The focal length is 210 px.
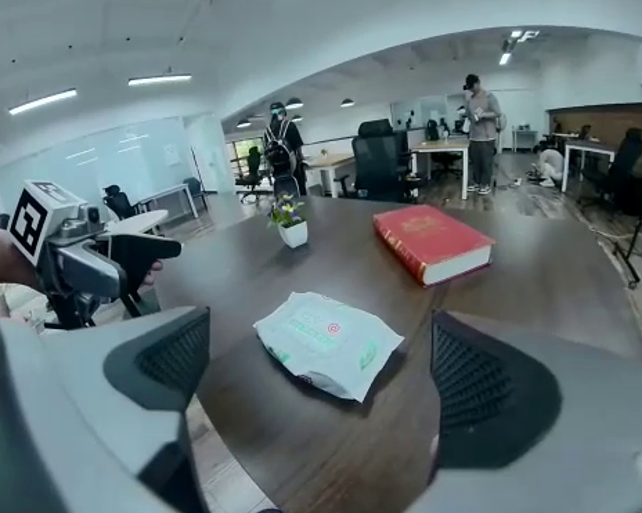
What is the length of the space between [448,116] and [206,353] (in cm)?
587.1

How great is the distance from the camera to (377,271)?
45.4cm

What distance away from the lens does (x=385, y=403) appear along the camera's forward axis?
0.761 feet

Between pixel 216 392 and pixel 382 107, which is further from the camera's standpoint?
pixel 382 107

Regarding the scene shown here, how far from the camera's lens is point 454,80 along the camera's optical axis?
330.2 centimetres

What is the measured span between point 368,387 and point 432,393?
0.079 metres

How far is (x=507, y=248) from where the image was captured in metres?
0.405

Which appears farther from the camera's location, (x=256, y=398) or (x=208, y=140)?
(x=208, y=140)

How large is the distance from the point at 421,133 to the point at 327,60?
203.8cm

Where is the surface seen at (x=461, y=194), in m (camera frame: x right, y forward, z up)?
(2.115, 2.707, 0.851)

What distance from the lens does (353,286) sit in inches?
16.79

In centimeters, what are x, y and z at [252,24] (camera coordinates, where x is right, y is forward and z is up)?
(-138.2, 245.1, 448.7)

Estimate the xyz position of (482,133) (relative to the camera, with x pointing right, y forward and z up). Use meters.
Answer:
(2.312, 2.194, 1.618)

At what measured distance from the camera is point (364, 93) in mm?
4188

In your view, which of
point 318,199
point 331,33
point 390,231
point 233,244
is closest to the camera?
point 390,231

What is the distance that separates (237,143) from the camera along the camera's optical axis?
4.719 metres

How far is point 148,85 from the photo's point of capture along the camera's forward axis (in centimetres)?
296.0

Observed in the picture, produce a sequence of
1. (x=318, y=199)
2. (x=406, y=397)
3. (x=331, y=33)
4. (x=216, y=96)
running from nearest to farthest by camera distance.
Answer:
(x=406, y=397) < (x=318, y=199) < (x=331, y=33) < (x=216, y=96)

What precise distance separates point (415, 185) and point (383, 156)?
1.718ft

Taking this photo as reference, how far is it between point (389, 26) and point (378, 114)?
114.83 inches

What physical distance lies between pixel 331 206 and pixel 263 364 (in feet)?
2.302

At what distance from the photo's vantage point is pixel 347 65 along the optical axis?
2.389 m

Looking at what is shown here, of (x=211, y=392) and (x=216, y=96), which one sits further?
(x=216, y=96)
